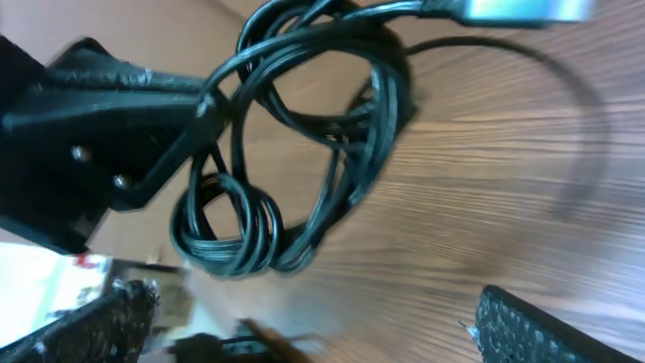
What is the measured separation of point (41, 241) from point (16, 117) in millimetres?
58

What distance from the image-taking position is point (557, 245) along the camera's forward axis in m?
0.270

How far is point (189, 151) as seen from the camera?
5.68 inches

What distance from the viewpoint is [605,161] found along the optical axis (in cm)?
26.1

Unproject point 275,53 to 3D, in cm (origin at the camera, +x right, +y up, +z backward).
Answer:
(-1.7, 4.9, -12.9)

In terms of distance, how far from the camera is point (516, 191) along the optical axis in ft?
1.009

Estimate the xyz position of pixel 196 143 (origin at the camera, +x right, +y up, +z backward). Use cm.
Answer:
(-5.3, 1.5, -14.1)

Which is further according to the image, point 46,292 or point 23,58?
point 46,292

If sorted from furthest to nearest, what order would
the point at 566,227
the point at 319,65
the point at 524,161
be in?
1. the point at 319,65
2. the point at 524,161
3. the point at 566,227

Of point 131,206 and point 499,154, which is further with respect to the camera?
point 499,154

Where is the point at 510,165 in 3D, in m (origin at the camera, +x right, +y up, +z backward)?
(0.187, 0.013, -0.319)

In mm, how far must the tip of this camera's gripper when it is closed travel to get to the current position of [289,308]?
465

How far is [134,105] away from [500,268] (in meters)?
0.315

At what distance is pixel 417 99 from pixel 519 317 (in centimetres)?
39.7

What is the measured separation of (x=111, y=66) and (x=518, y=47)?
0.377m

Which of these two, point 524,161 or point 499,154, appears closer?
point 524,161

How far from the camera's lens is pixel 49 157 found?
13.8 centimetres

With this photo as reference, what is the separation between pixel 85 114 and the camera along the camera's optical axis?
125 millimetres

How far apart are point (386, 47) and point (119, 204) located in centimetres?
14.7

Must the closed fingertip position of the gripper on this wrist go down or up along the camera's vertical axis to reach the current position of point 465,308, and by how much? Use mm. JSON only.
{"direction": "down", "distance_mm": 89}

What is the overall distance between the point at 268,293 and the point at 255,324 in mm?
64

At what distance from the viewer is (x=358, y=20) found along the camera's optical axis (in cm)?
12.6

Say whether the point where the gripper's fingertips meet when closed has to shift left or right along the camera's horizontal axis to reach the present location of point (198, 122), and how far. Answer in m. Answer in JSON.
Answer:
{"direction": "left", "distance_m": 0.049}

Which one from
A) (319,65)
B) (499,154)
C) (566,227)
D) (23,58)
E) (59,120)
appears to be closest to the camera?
(59,120)

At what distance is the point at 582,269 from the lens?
254 millimetres

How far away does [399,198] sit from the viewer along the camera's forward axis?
41.4cm

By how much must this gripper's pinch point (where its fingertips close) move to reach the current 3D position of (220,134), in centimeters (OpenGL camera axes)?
(-4.2, 5.4, -4.3)
